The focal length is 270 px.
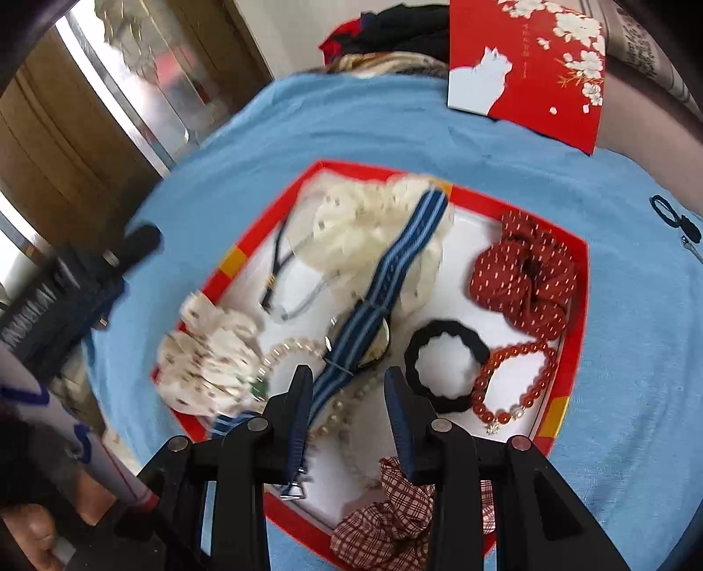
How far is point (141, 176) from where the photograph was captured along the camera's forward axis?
2.031 ft

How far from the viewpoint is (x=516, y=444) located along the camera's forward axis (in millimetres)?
62

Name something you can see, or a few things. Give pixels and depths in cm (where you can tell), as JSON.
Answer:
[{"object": "white cat", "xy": [480, 82]}, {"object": "red bead bracelet", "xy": [514, 378]}, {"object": "pearl bracelet", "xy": [290, 352]}, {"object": "plaid scrunchie", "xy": [387, 518], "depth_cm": 10.0}, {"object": "red dotted scrunchie", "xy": [523, 281], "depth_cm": 14.2}, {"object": "clip", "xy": [672, 215]}]

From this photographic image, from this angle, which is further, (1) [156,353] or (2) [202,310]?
(1) [156,353]

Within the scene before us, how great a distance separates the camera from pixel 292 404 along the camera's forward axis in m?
0.089

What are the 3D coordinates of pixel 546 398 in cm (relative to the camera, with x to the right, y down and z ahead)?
(12.2, 5.8, 12.5)

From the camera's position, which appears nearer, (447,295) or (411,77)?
(447,295)

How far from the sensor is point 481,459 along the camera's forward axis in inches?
2.51

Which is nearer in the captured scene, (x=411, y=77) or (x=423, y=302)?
(x=423, y=302)

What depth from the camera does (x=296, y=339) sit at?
182 mm

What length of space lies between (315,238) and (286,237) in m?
0.065

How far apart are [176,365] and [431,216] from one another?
203 mm

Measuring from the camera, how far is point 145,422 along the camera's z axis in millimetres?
189

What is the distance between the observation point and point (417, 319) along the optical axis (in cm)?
16.8

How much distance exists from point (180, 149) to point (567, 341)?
1.065 metres

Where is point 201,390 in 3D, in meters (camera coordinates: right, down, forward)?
(-0.100, 0.059, 0.159)

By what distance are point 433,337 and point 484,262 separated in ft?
0.201

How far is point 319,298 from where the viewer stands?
0.193 m
